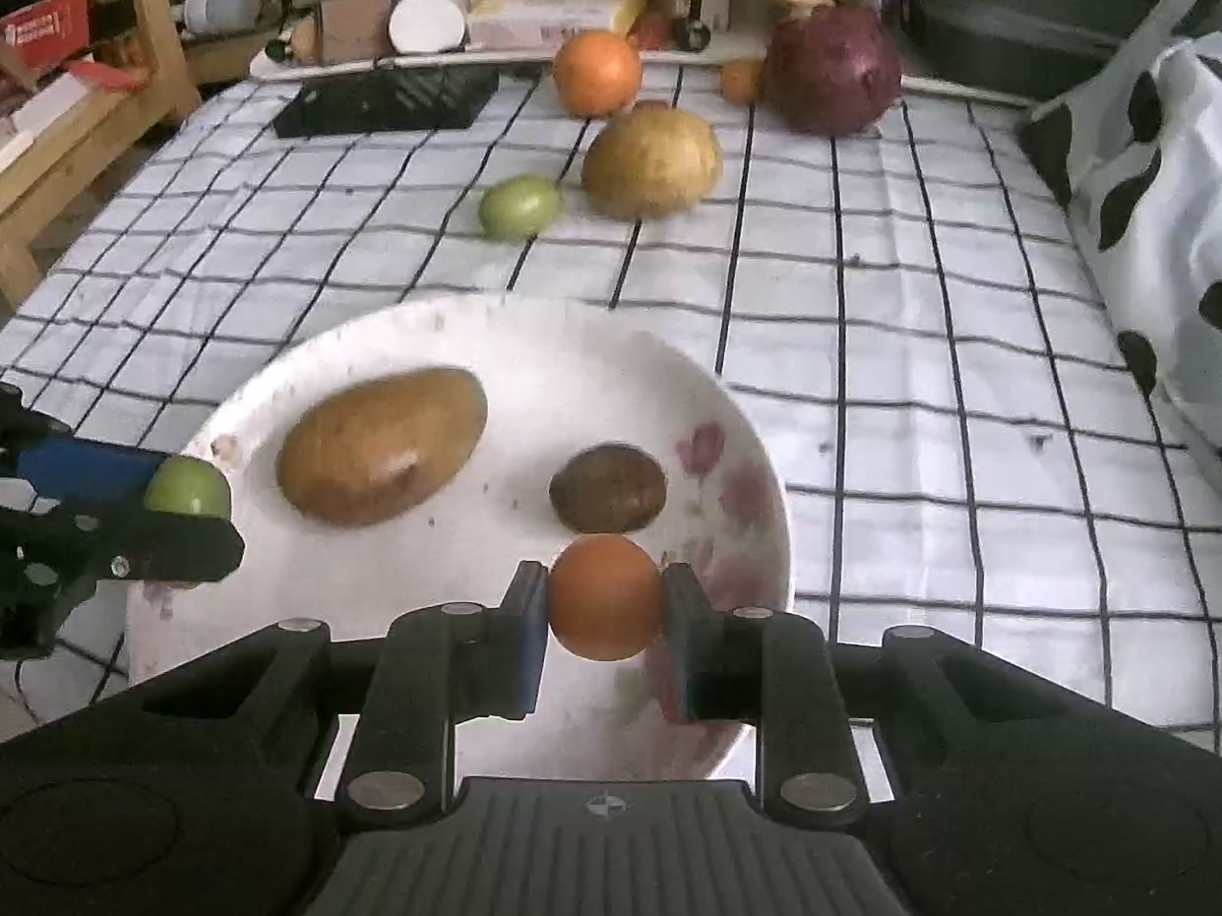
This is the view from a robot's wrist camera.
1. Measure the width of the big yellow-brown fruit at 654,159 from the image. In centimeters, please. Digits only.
6.2
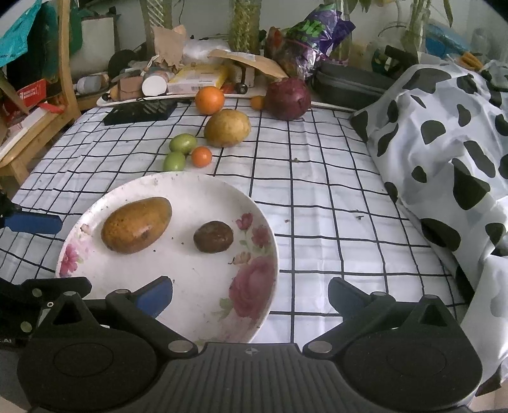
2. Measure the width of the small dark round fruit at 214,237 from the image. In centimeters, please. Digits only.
3.5
